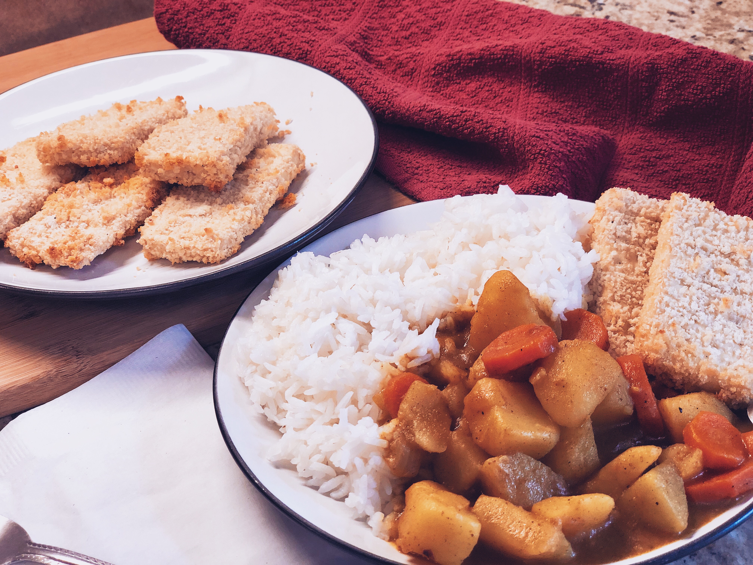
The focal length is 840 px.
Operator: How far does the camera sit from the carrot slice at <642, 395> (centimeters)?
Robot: 32 centimetres
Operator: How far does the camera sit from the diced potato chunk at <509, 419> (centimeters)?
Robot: 30 centimetres
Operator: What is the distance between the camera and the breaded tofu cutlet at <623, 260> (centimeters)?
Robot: 37 centimetres
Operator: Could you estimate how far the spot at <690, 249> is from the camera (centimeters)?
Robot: 36 centimetres
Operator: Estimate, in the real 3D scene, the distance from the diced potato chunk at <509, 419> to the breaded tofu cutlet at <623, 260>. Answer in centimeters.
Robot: 11 centimetres
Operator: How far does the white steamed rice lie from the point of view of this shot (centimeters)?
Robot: 35 centimetres
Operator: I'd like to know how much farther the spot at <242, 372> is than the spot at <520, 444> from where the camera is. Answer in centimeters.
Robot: 5 centimetres
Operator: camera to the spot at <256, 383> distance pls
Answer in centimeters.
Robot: 35 centimetres
